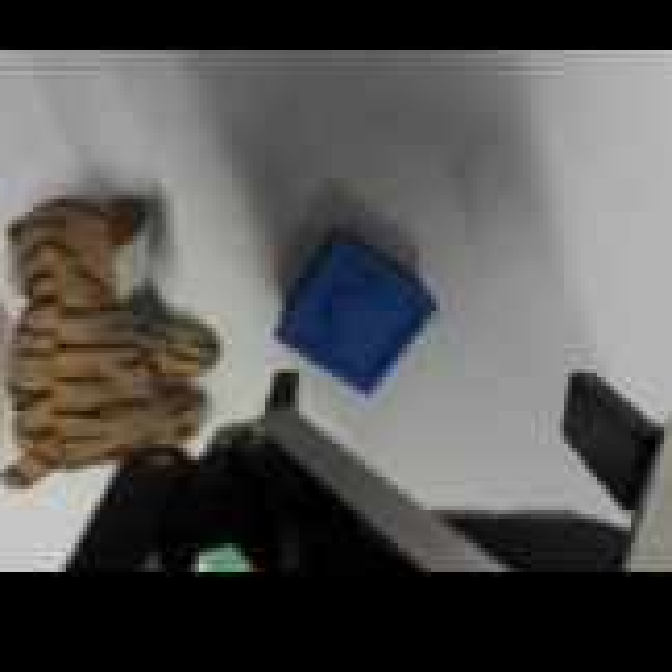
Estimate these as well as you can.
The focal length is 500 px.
How far from the blue cube @ (354, 309) is the point at (304, 168)?
Answer: 0.084 m
Estimate the real-world distance between the point at (143, 155) and the point at (242, 130).
Answer: 0.053 m
Estimate the real-world distance between the point at (578, 263) and the point at (508, 246).
Answer: 0.041 m
depth of the point at (508, 246)
Answer: 0.271 m
